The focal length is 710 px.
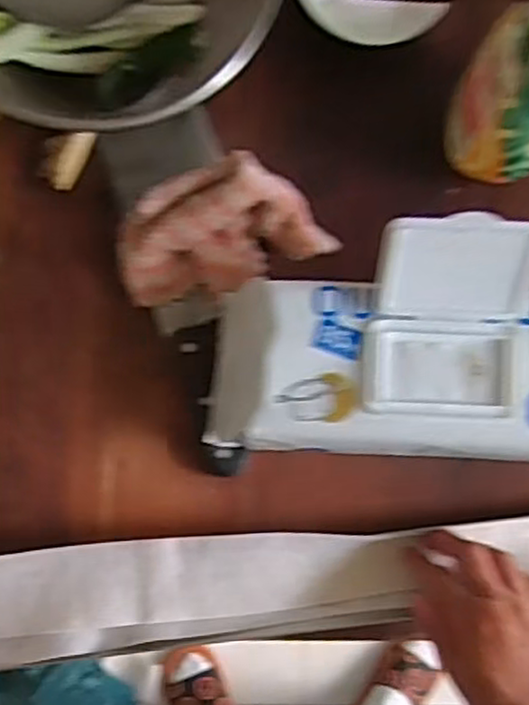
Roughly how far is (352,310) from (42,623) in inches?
11.81

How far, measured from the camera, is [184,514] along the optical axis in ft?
1.679

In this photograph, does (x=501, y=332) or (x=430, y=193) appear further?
(x=430, y=193)

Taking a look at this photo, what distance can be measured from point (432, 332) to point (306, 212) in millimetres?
133

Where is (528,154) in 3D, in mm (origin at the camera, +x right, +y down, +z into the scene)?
(177, -126, 551)

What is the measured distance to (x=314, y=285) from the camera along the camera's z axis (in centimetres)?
49.6

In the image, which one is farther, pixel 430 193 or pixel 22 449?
pixel 430 193

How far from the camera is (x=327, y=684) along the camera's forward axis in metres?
1.206

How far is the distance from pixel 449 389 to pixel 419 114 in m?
0.237

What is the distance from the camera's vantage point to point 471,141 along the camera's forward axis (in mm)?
561

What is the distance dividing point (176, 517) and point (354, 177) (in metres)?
0.304

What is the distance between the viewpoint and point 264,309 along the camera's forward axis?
1.621ft

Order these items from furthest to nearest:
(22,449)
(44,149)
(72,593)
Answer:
1. (44,149)
2. (22,449)
3. (72,593)

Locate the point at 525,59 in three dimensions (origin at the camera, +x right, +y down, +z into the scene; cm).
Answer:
(15.8, -17.0, 51.2)

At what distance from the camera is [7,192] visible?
0.563 metres

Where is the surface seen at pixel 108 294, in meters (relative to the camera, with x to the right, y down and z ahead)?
(-0.118, -0.039, 0.547)

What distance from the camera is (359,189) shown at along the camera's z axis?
2.018ft

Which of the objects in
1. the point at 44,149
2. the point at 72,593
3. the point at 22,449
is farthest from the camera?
the point at 44,149

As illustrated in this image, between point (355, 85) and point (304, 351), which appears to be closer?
point (304, 351)

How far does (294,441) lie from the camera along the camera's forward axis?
47.9cm

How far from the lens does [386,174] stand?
2.023 ft

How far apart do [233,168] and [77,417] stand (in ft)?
0.663

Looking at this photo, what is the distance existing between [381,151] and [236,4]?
15.0cm
